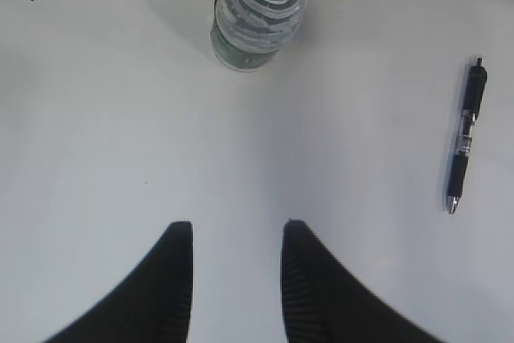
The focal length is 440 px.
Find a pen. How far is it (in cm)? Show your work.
Position in the image: (477, 72)
Endpoints: (452, 213), (480, 58)
Span in pixels = sqrt((480 - 452)^2 + (213 - 58)^2) = 158 px
Physical span: about 14.8 cm
Depth = focal length * physical span / span in pixels = 440 * 14.8 / 158 = 41.2 cm
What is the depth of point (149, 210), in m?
0.385
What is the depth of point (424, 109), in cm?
41.1
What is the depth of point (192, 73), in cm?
39.4
